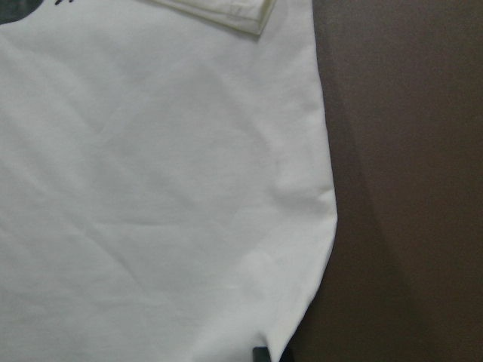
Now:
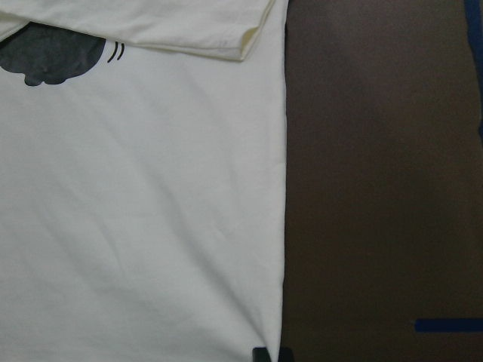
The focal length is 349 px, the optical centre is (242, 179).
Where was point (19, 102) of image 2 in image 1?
out of view
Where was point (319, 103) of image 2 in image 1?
[346, 127]
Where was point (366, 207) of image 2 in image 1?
[415, 270]
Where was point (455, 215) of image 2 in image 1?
out of view
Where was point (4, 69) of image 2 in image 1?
out of view
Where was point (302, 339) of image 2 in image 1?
out of view
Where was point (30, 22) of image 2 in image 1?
out of view
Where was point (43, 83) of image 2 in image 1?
out of view
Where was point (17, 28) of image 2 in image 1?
out of view
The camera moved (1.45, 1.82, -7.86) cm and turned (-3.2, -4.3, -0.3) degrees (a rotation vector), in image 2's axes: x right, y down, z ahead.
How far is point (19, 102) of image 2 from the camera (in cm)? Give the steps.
In image 1: out of view, so can't triangulate
Depth ≈ 33.1 cm
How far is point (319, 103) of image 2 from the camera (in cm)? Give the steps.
In image 1: (346, 127)
Lens distortion: small
Without the rotation = (346, 127) rotated by (3.2, 4.3, 0.3) degrees = (377, 106)
Shift in x = 377 − 319 = 58 px
Pixels from centre = 377 − 242 = 135 px
Depth = (focal length × move right − pixels from centre × move ahead) ÷ shift = (349 × 1.45 − 135 × (-7.86)) ÷ 58 = (506.05 − (-1061.1)) ÷ 58 = 1567.15 ÷ 58 = 27.0 cm
